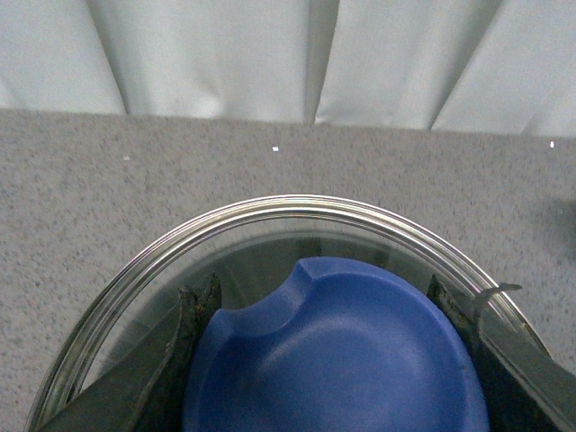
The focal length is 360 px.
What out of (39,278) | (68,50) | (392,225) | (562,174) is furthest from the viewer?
(562,174)

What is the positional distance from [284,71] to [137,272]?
0.806ft

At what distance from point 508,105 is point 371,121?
133mm

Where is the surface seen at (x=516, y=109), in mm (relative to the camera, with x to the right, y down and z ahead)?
(227, -112, 354)

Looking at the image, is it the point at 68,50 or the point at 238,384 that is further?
the point at 68,50

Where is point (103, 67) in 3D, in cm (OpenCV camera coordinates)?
(-17.1, -14.2, 32.8)

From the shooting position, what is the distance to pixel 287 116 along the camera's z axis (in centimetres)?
36.4

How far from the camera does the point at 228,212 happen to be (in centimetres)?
15.2

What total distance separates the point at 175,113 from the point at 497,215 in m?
0.322

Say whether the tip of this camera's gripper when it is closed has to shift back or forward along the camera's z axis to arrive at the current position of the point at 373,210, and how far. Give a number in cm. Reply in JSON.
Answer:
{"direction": "forward", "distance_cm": 5.2}

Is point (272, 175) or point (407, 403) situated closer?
point (407, 403)

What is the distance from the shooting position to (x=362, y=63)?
310mm

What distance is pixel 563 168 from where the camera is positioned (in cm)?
34.9

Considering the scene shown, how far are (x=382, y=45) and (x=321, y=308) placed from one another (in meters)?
0.282

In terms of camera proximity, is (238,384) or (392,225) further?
(392,225)

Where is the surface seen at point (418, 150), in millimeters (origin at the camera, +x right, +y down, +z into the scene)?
(129, -70, 354)

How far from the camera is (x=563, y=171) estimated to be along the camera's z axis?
34.7 centimetres

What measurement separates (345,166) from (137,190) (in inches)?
7.29

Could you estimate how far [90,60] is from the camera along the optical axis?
1.053 ft

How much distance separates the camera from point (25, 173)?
1.014ft

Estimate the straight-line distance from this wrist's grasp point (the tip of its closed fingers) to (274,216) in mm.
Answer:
58

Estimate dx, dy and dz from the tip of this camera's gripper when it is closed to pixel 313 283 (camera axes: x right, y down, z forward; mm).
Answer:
(-4, -5, -20)

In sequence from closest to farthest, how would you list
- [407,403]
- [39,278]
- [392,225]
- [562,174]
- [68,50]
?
1. [407,403]
2. [392,225]
3. [39,278]
4. [68,50]
5. [562,174]

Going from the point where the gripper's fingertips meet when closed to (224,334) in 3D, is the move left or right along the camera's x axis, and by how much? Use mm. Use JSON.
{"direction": "left", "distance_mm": 24}

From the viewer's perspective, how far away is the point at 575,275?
27.5 cm

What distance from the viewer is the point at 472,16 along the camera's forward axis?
0.297 meters

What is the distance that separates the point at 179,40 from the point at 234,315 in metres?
0.305
